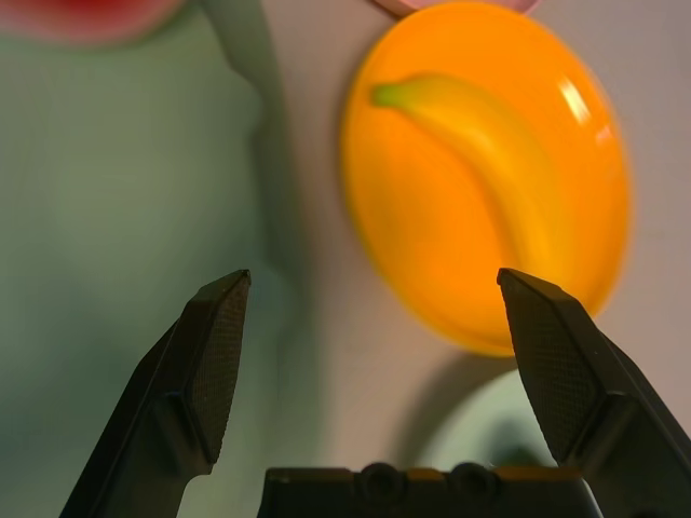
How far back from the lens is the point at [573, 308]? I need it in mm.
Maybe 97 mm.

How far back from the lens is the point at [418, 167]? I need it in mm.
Maybe 233 mm.

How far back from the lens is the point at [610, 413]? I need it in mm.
Maybe 78 mm.

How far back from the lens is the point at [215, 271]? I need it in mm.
Maybe 186 mm.

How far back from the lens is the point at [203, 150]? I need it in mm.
Maybe 190 mm.

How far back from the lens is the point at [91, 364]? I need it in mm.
Maybe 166 mm.

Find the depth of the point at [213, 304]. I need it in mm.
Maybe 99 mm.

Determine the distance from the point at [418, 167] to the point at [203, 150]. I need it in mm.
Roughly 113 mm.

